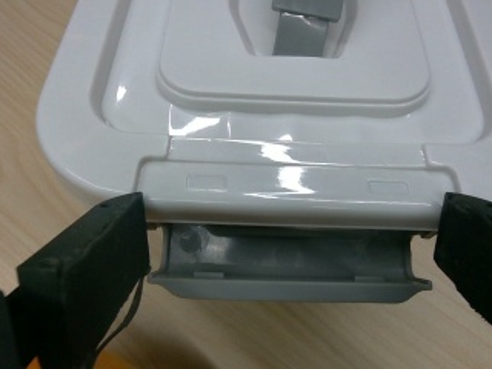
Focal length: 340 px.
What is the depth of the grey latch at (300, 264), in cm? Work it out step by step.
Actual span ≈ 8.0 cm
Opposite edges: (164, 261), (411, 268)
Span in the image = √((411 - 164)² + (268 - 261)²) = 247 px
Distance = focal length · actual span / span in the image = 340 · 8.0 / 247 = 11.0 cm
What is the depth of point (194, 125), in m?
0.13
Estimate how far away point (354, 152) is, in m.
0.12
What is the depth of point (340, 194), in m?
0.10
